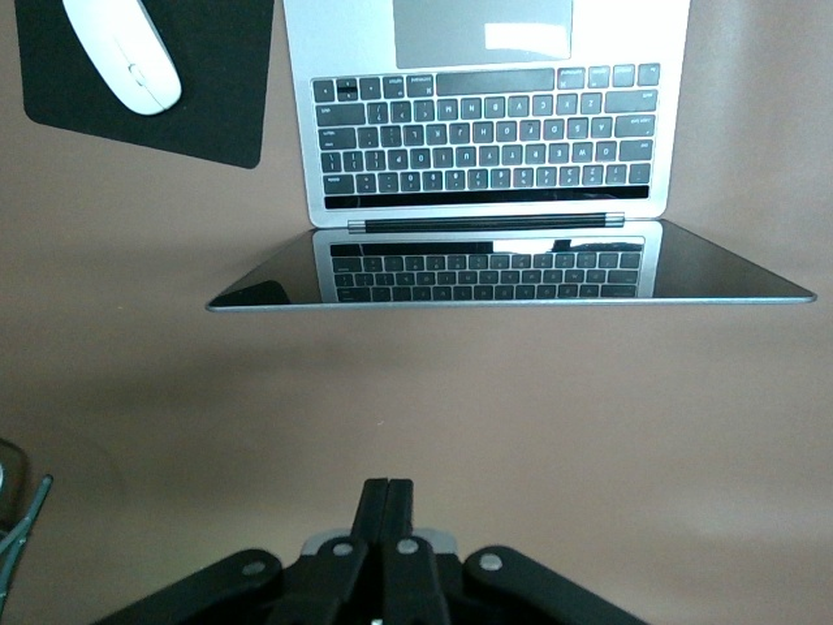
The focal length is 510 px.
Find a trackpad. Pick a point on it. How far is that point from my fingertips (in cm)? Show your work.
Where the fingertips would meet: at (388, 508), depth ≈ 16.4 cm
Trackpad: at (440, 33), depth ≈ 38.5 cm
Ahead = object depth − fingertip depth = 38.5 − 16.4 = 22.1 cm
Right of the fingertips ≈ 2.6 cm
Down from the fingertips ≈ -28.1 cm
Total distance = √(ahead² + right² + down²) = √(22.1² + 2.6² + (-28.1)²) = 35.8 cm
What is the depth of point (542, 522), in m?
0.543
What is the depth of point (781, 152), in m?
0.401
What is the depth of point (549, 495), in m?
0.531
